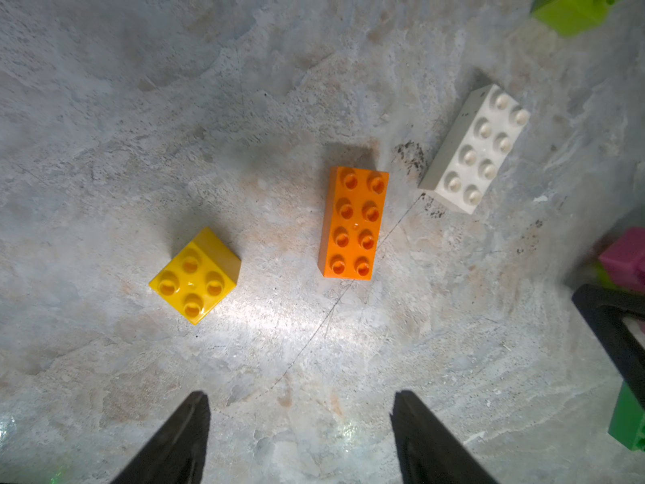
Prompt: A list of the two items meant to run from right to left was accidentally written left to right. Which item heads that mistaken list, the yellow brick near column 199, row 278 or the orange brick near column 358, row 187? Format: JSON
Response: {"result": "the yellow brick"}

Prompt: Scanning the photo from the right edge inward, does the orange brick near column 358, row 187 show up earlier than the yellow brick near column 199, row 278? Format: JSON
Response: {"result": "yes"}

